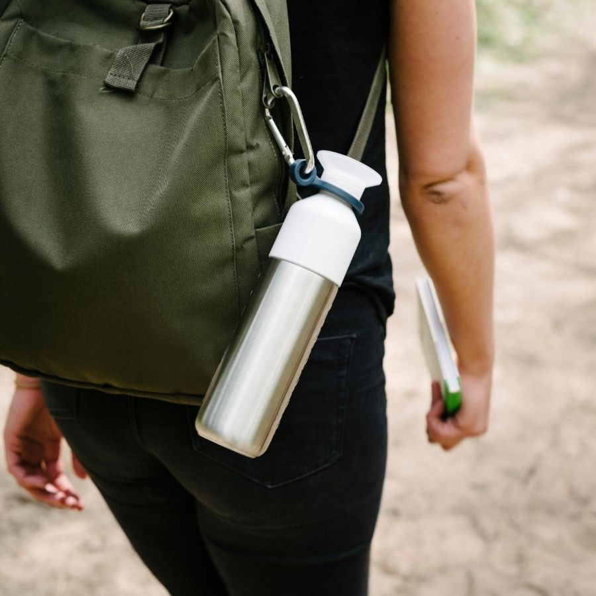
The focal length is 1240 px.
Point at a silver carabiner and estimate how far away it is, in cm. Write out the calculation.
Location: (298, 128)
Edges: (277, 85), (305, 173)
Size in pixels = √((305 - 277)² + (173 - 85)²) = 92 px
Real size ≈ 7.4 cm
Distance from the camera = focal length × real size / size in pixels = 1240 × 7.4 / 92 = 99.7 cm
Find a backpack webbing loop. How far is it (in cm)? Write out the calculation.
Location: (142, 49)
Edges: (116, 88), (169, 4)
Size in pixels = √((169 - 116)² + (88 - 4)²) = 99 px
Real size ≈ 8.1 cm
Distance from the camera = focal length × real size / size in pixels = 1240 × 8.1 / 99 = 101.5 cm
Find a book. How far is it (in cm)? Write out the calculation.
Location: (437, 346)
Edges: (420, 278), (454, 412)
Size in pixels = √((454 - 420)² + (412 - 278)²) = 138 px
Real size ≈ 15.0 cm
Distance from the camera = focal length × real size / size in pixels = 1240 × 15.0 / 138 = 134.8 cm
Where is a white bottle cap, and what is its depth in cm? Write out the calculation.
Location: (326, 221)
Edges: (304, 267), (352, 159)
Size in pixels = √((352 - 304)² + (267 - 159)²) = 118 px
Real size ≈ 9.4 cm
Distance from the camera = focal length × real size / size in pixels = 1240 × 9.4 / 118 = 98.8 cm
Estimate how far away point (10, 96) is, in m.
1.040
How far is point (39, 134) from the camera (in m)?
1.029
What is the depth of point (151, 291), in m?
1.014
